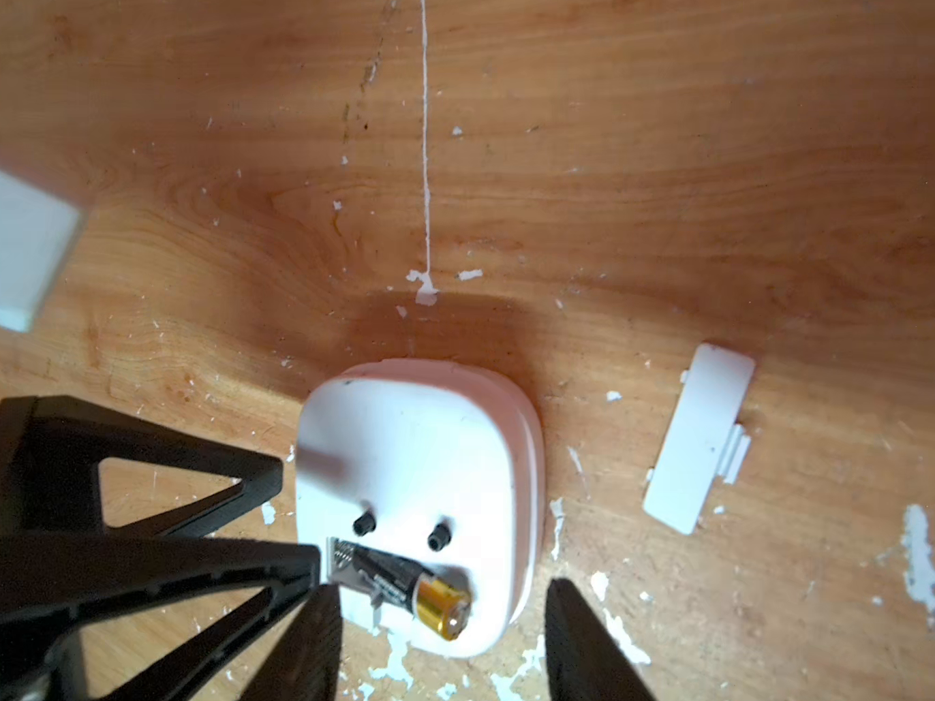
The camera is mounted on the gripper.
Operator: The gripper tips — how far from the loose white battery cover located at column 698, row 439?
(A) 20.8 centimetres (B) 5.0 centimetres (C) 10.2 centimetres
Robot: C
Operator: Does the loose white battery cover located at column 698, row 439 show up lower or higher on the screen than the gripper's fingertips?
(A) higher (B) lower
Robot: A
